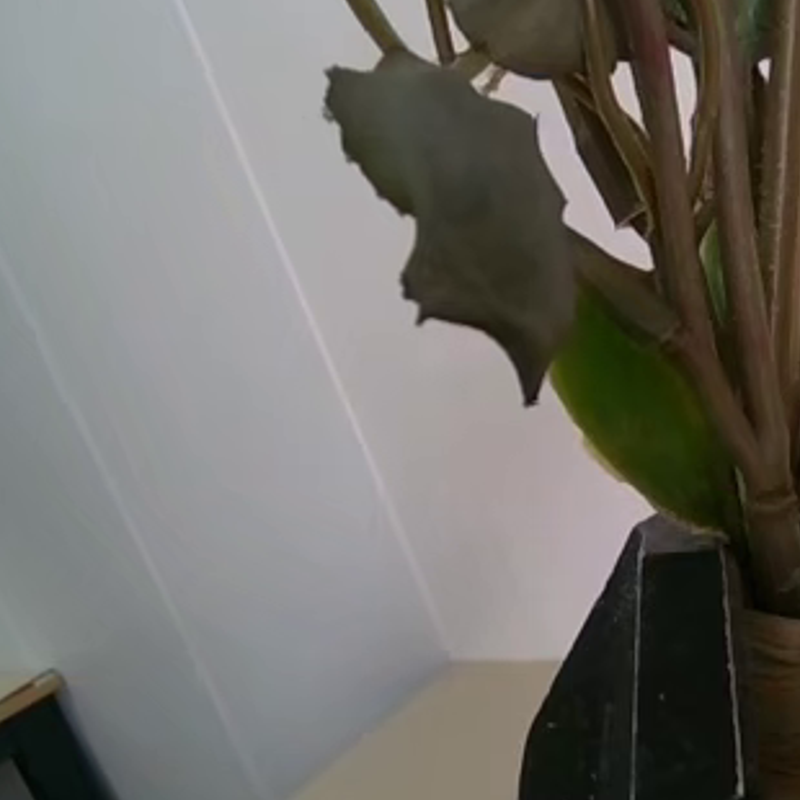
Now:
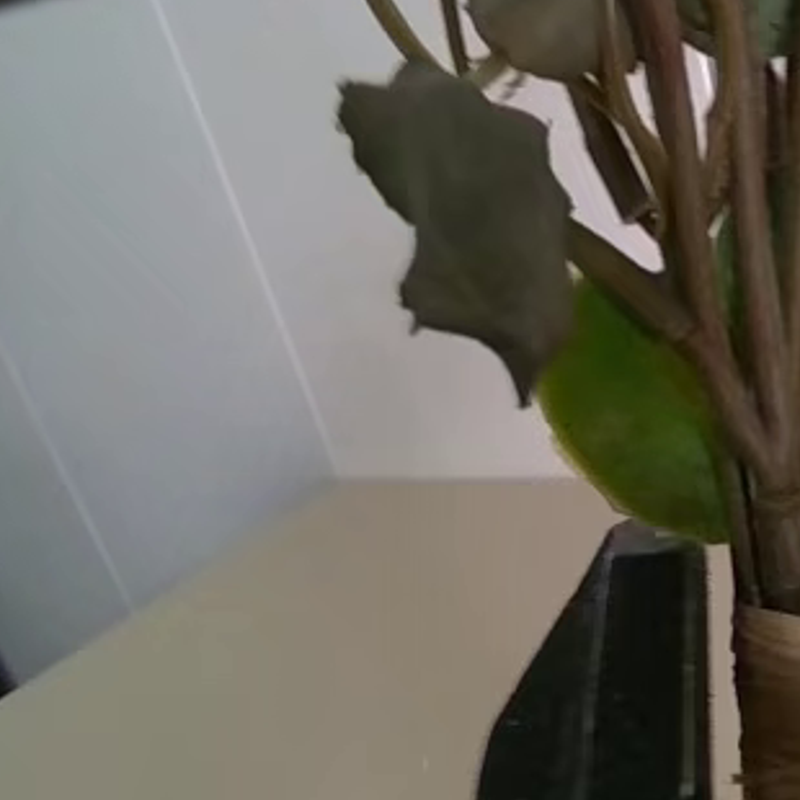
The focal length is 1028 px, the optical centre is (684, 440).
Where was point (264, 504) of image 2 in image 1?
[381, 681]
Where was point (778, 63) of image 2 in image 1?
moved
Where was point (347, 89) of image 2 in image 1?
on the gripper
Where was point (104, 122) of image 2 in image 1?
[237, 336]
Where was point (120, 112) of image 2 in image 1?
[251, 327]
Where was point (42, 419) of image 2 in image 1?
[174, 601]
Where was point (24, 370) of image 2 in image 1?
[159, 557]
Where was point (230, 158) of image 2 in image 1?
[351, 366]
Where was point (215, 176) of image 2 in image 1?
[337, 382]
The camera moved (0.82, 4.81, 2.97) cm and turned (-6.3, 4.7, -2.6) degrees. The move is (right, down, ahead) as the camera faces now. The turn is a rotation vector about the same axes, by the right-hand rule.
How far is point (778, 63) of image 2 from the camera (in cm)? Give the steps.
In image 1: it moved, so can't triangulate
Depth by eye ≈ 8.2 cm
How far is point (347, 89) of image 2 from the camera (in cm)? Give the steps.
In image 1: it moves with the camera, so can't triangulate
Depth by eye ≈ 8.1 cm
